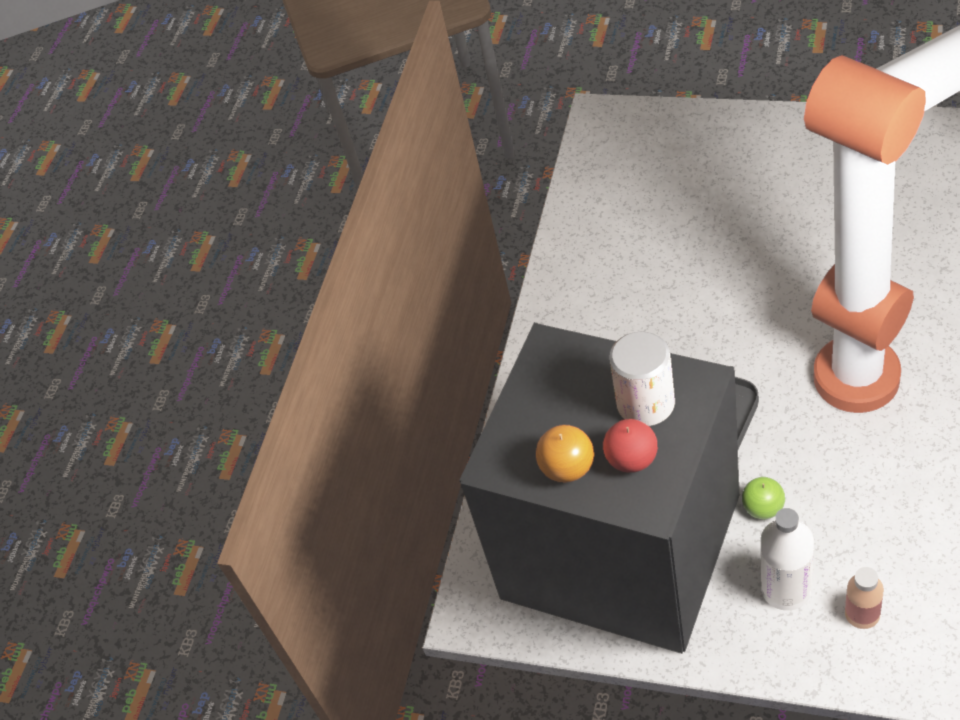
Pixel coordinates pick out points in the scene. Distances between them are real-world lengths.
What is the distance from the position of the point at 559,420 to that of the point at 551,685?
1012 millimetres

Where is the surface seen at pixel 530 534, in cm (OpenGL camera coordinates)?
(6.6, -22.7, -183.0)

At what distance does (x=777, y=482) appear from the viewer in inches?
79.92

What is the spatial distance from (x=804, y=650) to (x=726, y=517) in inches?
8.50

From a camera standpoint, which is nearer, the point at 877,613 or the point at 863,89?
the point at 863,89

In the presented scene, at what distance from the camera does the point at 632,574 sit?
1807mm

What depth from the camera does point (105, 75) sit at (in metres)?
4.00

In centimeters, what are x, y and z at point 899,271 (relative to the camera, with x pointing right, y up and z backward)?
(68.0, 14.3, -227.7)

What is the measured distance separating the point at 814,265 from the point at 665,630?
72.7cm

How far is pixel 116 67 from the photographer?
4.02 meters

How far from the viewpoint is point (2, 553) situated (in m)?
3.07

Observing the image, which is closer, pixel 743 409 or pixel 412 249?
pixel 743 409

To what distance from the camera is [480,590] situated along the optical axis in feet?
6.75

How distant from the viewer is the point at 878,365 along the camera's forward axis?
6.856 ft

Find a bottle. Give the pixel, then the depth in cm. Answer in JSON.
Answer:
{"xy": [864, 598], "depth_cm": 186.2}

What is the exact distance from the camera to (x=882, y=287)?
193.5 cm

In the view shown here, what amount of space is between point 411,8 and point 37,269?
118.4 cm

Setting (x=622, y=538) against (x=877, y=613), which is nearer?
(x=622, y=538)
